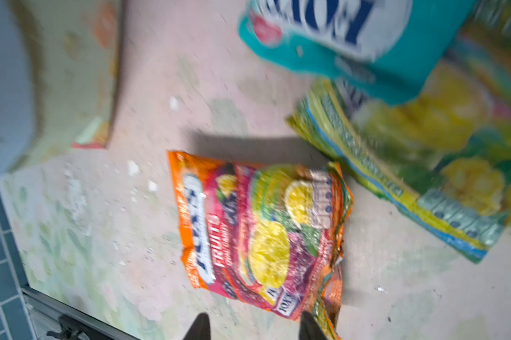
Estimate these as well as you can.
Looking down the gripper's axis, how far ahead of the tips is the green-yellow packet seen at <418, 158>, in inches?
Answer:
Approx. 1.9 inches
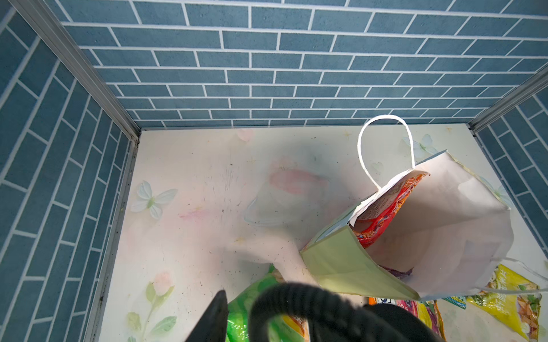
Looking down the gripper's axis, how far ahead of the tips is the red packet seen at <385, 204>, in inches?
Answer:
Approx. 8.8 inches
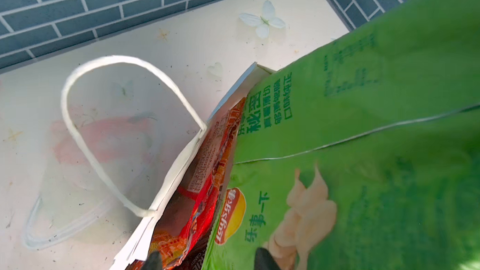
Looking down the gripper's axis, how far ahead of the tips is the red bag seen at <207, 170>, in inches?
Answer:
Approx. 5.3 inches
